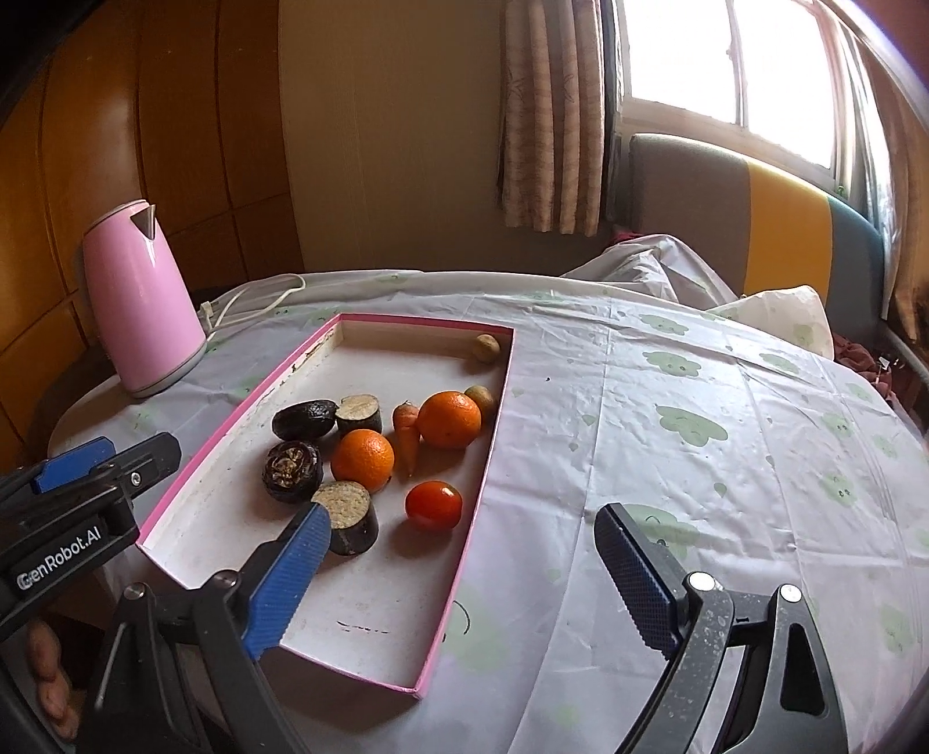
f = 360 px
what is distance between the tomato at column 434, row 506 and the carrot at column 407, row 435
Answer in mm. 67 mm
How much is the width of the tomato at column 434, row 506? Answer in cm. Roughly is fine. 3 cm
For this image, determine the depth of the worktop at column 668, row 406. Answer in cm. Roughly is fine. 28 cm
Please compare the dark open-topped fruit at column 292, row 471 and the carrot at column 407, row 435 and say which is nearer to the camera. The dark open-topped fruit
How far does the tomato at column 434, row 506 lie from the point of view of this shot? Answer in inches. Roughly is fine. 7 in
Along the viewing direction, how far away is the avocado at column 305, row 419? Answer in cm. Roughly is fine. 22 cm
